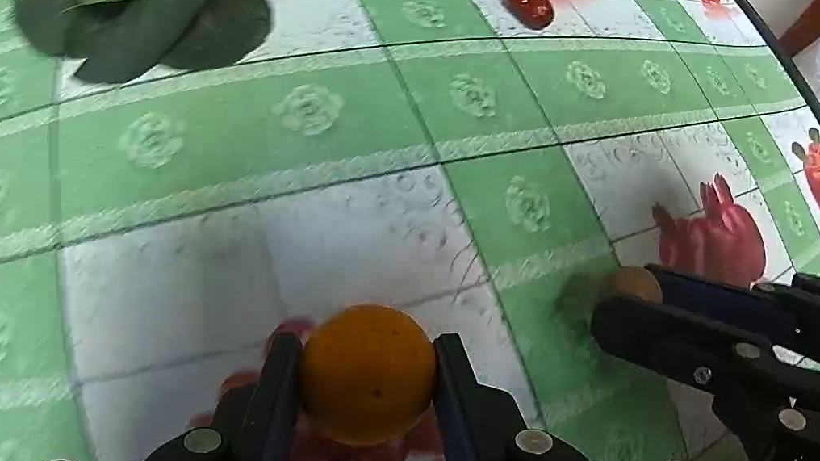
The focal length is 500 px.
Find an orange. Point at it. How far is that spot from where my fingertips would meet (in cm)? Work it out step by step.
Where the fingertips would meet: pixel (363, 361), depth ≈ 13.1 cm
Orange: pixel (368, 361), depth ≈ 10.5 cm
Ahead = object depth − fingertip depth = 10.5 − 13.1 = -2.6 cm
Right of the fingertips ≈ 0.1 cm
Down from the fingertips ≈ -0.7 cm
Distance = √(ahead² + right² + down²) = √((-2.6)² + 0.1² + (-0.7)²) = 2.7 cm
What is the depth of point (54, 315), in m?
0.134
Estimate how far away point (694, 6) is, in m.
0.292
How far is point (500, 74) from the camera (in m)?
0.207
